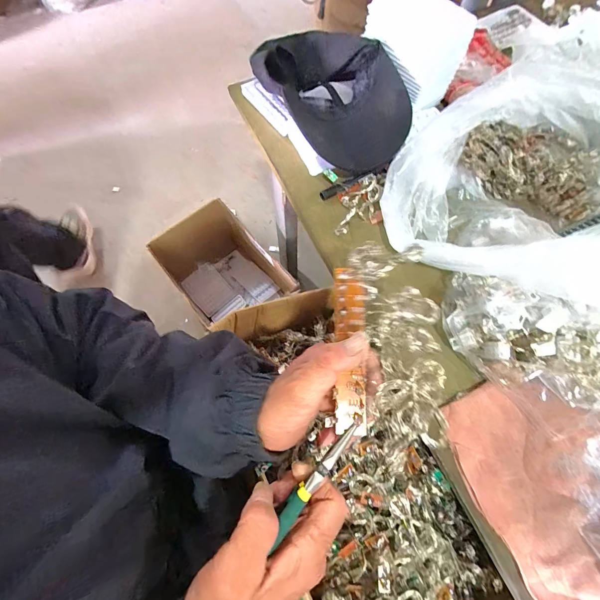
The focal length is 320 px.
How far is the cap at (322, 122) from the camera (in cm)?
48.7
